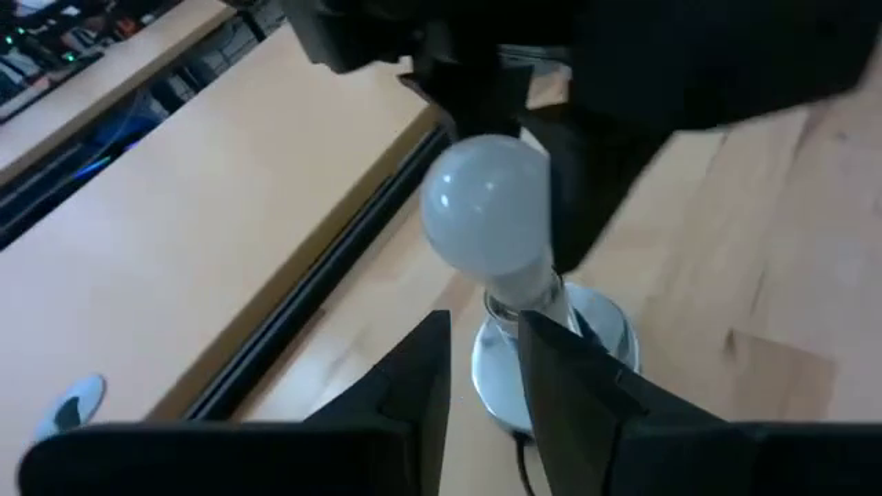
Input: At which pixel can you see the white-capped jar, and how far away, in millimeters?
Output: I don't see the white-capped jar anywhere in the frame.
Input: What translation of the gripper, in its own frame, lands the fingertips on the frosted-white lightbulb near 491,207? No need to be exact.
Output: About 6 mm to the right, 17 mm up and 55 mm forward.
